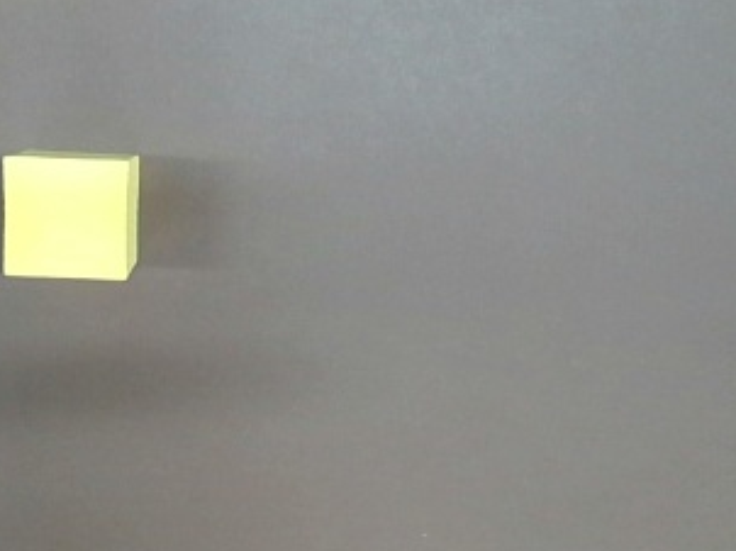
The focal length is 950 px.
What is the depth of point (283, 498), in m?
0.57
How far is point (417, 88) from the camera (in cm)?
52.1
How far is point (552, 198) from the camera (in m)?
0.54
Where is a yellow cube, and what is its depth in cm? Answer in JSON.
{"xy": [71, 206], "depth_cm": 46.6}
